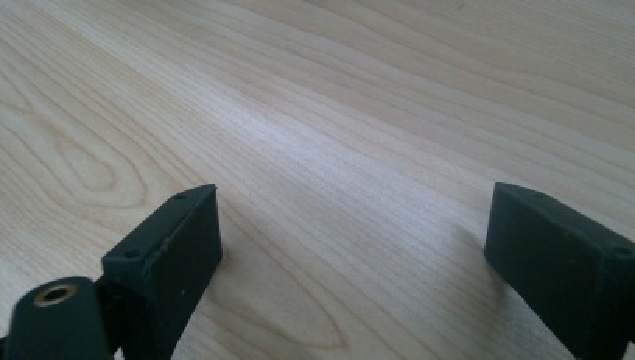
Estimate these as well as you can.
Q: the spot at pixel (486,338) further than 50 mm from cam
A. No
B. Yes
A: B
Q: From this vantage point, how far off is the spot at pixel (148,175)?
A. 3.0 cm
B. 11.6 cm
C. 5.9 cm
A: B
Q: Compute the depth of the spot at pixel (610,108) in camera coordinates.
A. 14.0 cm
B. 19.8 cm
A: A
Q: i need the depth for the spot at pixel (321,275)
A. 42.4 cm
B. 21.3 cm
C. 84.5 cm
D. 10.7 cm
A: D
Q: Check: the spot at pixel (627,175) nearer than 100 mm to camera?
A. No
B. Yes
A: A
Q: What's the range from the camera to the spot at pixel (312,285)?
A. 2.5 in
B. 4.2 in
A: B
